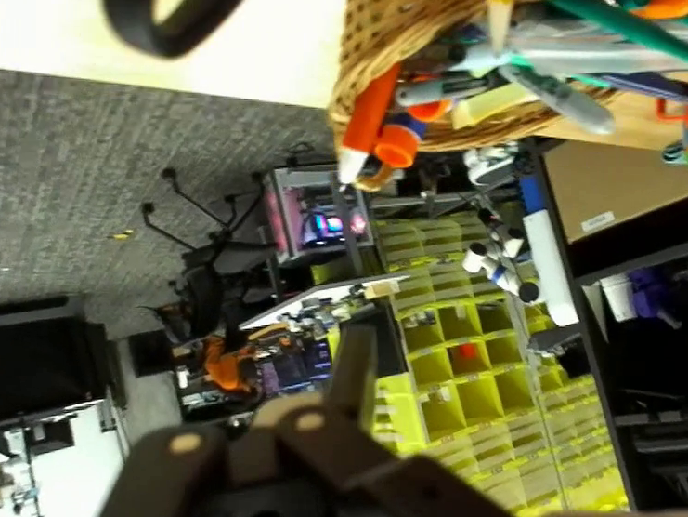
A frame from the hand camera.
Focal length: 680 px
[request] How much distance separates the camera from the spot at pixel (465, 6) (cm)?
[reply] Roughly 23.3 cm from the viewpoint.
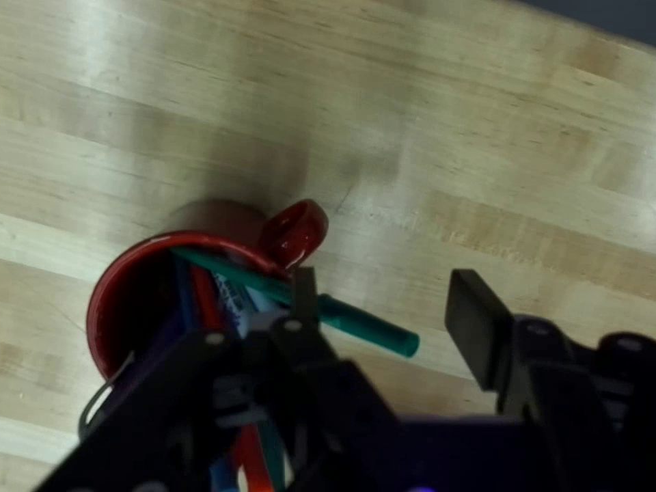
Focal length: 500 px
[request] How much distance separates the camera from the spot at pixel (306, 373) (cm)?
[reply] Roughly 9.8 cm from the viewpoint.
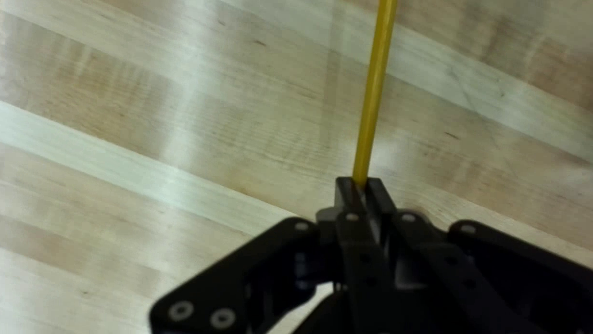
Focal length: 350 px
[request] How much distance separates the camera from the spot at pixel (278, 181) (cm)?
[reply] Roughly 23.2 cm from the viewpoint.
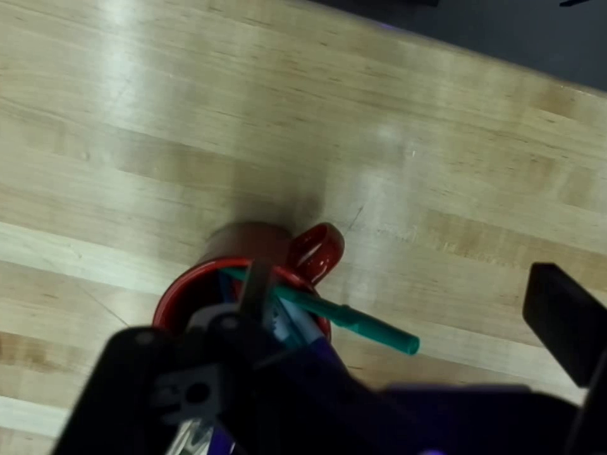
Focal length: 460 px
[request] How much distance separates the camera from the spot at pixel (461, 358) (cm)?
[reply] Roughly 33.9 cm from the viewpoint.
